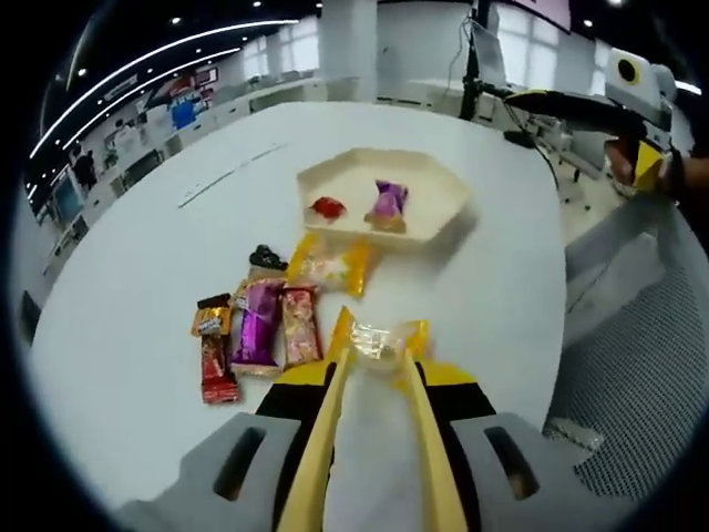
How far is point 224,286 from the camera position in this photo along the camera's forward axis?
20.7 cm

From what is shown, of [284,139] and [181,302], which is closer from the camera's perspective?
[181,302]

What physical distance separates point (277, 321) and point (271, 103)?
139.37 inches

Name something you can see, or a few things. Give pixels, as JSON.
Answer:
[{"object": "desk", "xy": [134, 333]}, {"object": "mesh chair", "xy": [643, 376]}, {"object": "crinkly clear-and-yellow candy packet", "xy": [382, 337]}]

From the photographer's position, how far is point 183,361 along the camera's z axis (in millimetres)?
149

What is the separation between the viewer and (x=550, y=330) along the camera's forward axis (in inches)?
6.41

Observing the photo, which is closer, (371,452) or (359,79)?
(371,452)

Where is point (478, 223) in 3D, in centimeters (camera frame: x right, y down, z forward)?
(12.9, -4.8, 26.1)

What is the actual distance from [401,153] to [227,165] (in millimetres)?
383

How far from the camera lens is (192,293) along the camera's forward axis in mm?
200

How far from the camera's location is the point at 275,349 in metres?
0.164

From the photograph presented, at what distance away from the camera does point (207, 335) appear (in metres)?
0.154

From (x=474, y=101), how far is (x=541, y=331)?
3.122 ft

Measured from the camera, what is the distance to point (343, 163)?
326 mm

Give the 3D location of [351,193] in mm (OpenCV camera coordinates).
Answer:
(-26, -90, 294)

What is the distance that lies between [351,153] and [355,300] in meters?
0.241

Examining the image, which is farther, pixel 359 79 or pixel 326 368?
pixel 359 79

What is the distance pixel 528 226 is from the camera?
25.8cm
